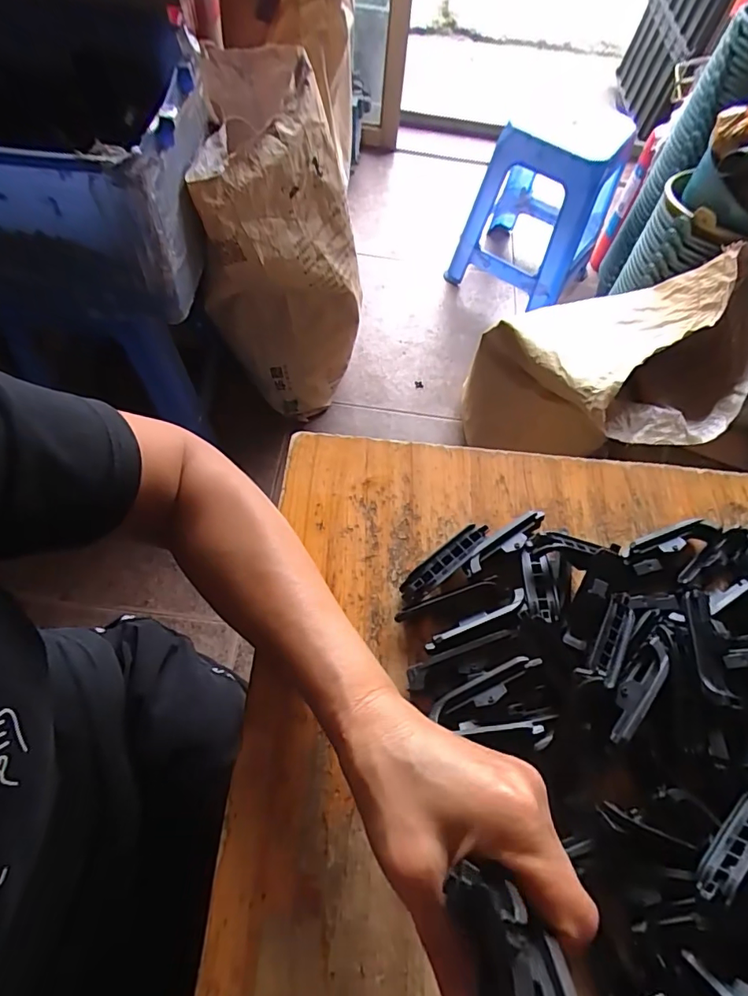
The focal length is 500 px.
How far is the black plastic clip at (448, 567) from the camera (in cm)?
33.8
